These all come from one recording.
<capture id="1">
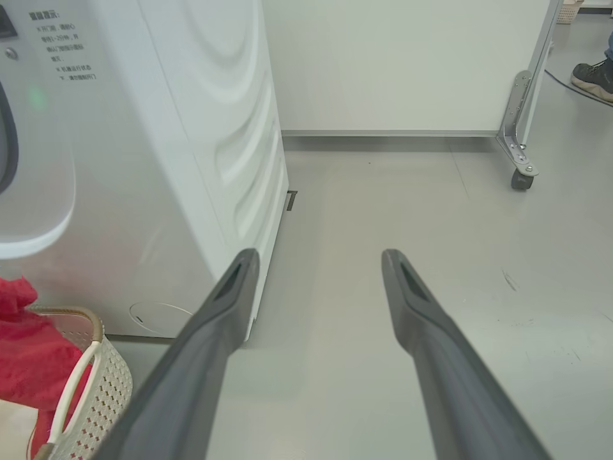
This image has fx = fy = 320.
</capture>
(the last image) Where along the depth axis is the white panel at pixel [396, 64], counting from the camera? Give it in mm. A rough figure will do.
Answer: Estimated at 793 millimeters.
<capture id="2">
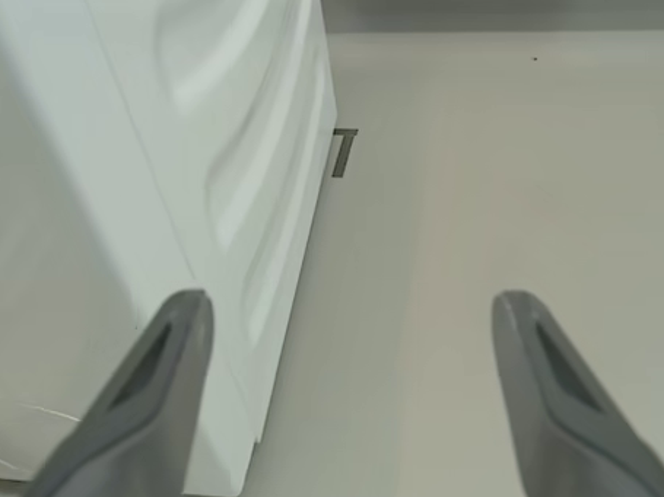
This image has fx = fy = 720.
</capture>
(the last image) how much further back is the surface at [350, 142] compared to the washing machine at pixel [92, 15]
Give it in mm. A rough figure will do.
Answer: Looks like 520 millimeters.
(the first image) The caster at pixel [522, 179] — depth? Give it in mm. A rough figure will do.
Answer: It's about 769 millimeters away.
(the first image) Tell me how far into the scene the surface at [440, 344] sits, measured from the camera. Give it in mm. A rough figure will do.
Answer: Approximately 70 millimeters.
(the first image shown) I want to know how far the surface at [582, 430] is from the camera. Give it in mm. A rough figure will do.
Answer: The surface at [582, 430] sits about 387 millimeters away.
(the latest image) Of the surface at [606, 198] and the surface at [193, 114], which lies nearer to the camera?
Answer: The surface at [193, 114] is nearer.
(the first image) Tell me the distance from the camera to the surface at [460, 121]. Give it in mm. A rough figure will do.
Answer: About 871 millimeters.
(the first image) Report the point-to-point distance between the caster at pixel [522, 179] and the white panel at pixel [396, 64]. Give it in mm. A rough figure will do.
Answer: Approximately 421 millimeters.
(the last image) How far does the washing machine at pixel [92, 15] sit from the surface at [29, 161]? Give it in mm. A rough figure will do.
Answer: 66 millimeters or so.
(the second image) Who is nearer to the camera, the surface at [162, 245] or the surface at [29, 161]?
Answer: The surface at [29, 161].
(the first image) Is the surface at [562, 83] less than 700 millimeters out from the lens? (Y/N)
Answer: N
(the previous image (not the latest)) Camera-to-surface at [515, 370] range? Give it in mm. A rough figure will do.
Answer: I'd say 463 millimeters.
